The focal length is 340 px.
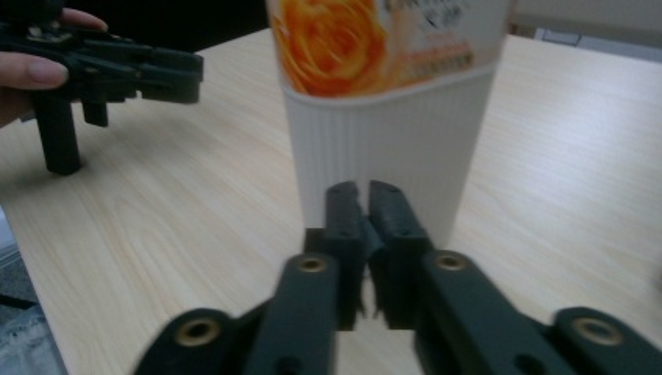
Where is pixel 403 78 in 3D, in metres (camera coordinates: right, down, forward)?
(0.027, -0.040, 0.125)

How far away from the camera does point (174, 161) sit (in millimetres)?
293

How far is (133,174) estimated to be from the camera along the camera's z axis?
0.930 feet

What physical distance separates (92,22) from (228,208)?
0.648ft

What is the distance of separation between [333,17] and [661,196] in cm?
27.2

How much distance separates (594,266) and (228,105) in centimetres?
33.8

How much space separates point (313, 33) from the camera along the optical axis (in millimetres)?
113

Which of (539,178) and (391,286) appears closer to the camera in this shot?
(391,286)

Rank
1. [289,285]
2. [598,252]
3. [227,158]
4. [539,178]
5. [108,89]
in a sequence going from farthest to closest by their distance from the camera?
[227,158] > [539,178] > [108,89] > [598,252] > [289,285]

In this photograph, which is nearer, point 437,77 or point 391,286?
point 391,286

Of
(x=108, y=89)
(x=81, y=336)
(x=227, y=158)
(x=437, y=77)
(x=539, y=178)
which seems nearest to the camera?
(x=437, y=77)

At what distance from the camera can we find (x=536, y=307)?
18.2 centimetres

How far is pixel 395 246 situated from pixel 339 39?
0.072 m

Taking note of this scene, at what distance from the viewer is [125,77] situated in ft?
0.766

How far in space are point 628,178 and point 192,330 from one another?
316mm

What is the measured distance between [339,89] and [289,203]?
0.138m

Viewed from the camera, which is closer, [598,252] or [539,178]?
[598,252]

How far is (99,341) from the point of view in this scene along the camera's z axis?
179 millimetres

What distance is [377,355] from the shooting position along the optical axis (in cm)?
16.7

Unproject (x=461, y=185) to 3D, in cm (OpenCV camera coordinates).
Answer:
(7.1, -0.1, 18.3)

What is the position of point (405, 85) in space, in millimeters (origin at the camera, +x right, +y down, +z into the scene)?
(28, -38, 126)

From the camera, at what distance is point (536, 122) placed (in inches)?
12.30

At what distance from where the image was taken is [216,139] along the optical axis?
0.315 metres
